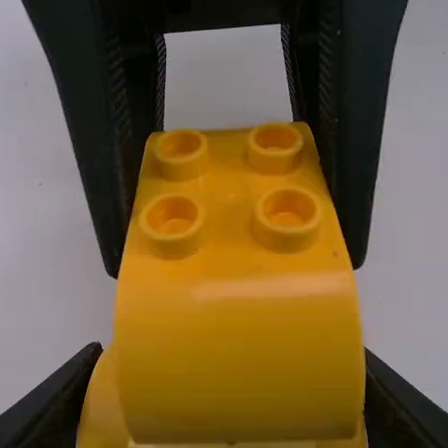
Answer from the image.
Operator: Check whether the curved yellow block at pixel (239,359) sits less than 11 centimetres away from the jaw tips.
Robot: yes
